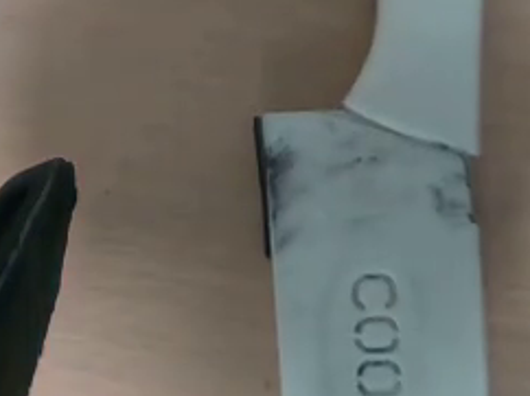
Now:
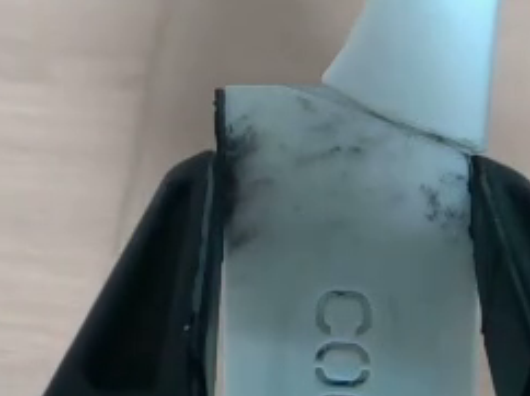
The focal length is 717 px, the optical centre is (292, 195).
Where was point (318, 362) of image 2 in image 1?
moved
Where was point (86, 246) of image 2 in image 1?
out of view
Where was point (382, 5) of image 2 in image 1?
moved
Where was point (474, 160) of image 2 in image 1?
on the gripper
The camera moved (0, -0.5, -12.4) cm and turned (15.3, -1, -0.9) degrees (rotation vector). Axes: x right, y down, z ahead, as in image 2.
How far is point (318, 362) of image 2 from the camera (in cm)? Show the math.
Same point in image 1: it moved, so can't triangulate
Depth by eye ≈ 13.1 cm
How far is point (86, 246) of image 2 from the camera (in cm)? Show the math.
Same point in image 1: out of view, so can't triangulate
Depth by eye ≈ 30.5 cm
